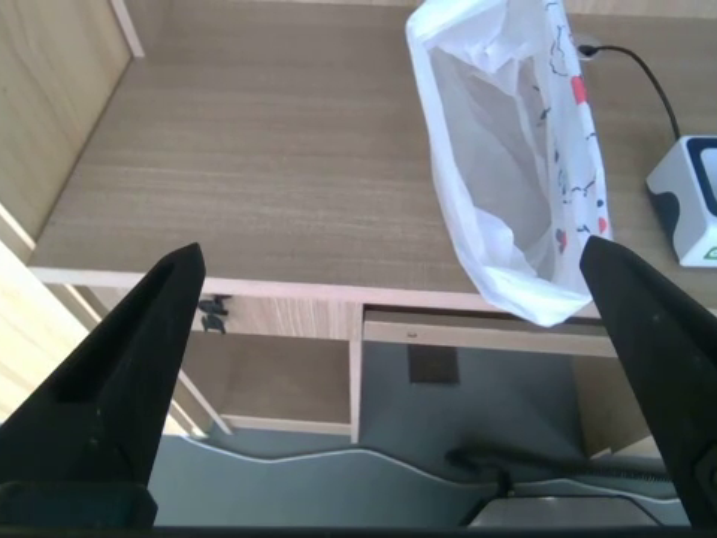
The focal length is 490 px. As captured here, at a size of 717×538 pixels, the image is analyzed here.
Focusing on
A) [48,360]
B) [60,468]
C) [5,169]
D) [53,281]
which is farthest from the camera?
[48,360]

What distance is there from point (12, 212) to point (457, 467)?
92.3cm

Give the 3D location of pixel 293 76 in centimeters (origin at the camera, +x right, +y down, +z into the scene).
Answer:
(-8.1, -23.9, 61.8)

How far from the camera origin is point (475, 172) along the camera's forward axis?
51.1 cm

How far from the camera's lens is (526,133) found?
21.44 inches

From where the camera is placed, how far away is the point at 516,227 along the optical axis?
47.8cm

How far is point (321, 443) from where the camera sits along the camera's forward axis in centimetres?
106.2

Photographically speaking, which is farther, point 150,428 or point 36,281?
point 36,281

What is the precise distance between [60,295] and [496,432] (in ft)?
2.955

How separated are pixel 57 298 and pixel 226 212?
0.702 feet

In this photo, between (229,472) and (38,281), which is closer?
(38,281)

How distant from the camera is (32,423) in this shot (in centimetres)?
7.4

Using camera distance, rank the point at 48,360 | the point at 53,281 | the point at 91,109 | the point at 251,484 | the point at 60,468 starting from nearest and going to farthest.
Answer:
1. the point at 60,468
2. the point at 53,281
3. the point at 91,109
4. the point at 48,360
5. the point at 251,484

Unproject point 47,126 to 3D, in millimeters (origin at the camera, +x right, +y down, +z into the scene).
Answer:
(-306, -140, 477)

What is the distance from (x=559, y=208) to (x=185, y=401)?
0.723m

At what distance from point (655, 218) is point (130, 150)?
1.818 ft

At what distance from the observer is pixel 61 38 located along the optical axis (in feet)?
1.613

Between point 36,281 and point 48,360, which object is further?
point 48,360

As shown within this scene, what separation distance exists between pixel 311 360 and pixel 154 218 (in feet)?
2.019

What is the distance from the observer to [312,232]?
480mm

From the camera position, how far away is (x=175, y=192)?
19.86 inches

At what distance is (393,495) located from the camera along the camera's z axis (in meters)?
1.004

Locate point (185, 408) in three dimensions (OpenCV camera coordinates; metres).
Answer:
(-0.325, 0.264, 0.916)
